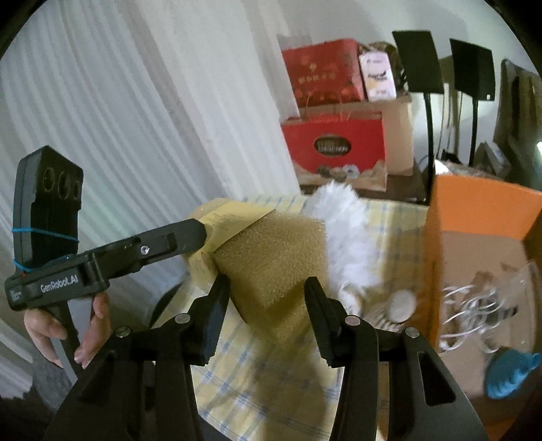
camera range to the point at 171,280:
57.2 centimeters
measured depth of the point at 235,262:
11.1 centimeters
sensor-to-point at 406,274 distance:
21.9 centimeters
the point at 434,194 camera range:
19.0 centimeters
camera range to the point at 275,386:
18.1 centimeters
